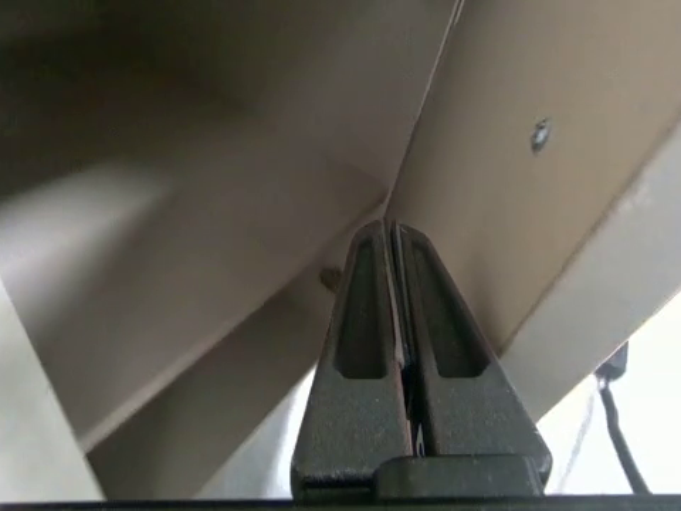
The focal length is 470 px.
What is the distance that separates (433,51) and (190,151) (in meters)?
0.253

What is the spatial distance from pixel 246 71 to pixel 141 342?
33.2cm

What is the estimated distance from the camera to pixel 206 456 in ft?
1.671

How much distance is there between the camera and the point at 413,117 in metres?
0.437

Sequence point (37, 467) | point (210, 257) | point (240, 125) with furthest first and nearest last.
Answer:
point (240, 125), point (210, 257), point (37, 467)

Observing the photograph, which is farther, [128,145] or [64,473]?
[128,145]

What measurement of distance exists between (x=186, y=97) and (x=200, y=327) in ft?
1.063

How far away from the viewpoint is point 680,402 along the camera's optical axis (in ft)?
3.046

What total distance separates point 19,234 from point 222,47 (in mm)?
291

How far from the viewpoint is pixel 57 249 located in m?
0.350

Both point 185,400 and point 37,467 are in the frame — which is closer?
point 37,467

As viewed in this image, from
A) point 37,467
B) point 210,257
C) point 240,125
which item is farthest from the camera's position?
point 240,125

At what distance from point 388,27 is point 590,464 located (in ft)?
2.603

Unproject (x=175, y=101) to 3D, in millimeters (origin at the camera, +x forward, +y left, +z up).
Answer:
(528, 186, 174)

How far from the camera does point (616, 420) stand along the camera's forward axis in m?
0.841

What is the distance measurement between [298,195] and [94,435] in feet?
0.892

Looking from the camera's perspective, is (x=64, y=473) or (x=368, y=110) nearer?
(x=64, y=473)

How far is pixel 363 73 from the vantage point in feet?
1.446

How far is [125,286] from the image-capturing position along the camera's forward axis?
340mm

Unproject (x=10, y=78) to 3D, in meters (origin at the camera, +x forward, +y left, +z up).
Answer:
(0.493, 0.346, 0.186)

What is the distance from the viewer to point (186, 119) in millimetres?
508

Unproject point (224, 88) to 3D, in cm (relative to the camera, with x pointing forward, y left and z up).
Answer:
(54.2, 13.4, 19.4)

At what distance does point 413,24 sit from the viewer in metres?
0.394
